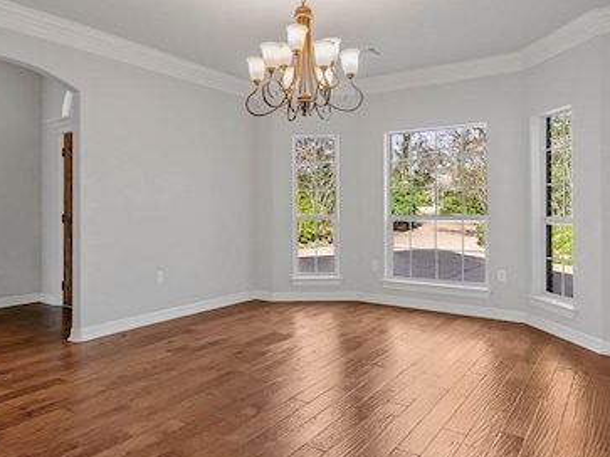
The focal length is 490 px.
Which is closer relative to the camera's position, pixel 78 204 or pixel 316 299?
pixel 78 204

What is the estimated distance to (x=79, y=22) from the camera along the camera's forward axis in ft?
13.7

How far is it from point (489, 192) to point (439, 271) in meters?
1.09

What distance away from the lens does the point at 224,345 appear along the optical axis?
429 cm

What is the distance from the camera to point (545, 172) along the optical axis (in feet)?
16.2

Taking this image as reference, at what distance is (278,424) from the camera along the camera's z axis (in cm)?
272

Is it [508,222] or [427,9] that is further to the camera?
[508,222]

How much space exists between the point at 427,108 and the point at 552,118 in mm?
1341

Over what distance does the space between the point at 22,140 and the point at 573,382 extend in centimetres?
651

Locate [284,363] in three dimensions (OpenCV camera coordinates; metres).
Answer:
(-0.16, 1.03, 3.78)

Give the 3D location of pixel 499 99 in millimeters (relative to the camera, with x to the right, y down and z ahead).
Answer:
(2062, -1366, 5197)

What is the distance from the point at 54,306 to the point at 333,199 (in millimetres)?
3750

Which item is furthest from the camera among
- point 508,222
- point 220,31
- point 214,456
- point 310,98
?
point 508,222

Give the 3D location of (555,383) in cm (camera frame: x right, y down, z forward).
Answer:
(169, 104, 334)

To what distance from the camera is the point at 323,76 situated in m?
3.56

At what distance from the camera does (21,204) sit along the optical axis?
6.26 meters

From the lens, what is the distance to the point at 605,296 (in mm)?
4043

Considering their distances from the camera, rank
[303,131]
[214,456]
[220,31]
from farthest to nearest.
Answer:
[303,131]
[220,31]
[214,456]

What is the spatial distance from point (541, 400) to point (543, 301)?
1.98 metres

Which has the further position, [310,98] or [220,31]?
[220,31]

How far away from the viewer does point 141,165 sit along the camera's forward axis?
498 cm

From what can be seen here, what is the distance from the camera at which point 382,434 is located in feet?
8.51

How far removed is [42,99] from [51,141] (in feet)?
1.91
